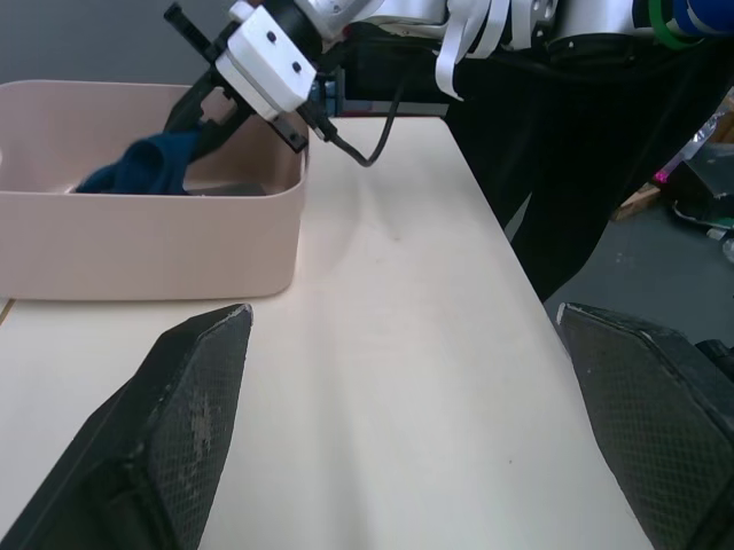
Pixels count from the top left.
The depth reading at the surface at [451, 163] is 19.9 inches.
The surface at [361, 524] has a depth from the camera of 9.0 inches.
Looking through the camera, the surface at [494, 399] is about 11.2 inches away.
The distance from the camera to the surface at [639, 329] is 2.9 inches.
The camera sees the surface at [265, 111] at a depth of 10.0 inches.
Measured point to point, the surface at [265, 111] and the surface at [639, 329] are 9.1 inches apart.
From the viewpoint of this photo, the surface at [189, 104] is 10.7 inches away.
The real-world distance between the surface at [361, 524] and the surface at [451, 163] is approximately 15.2 inches.
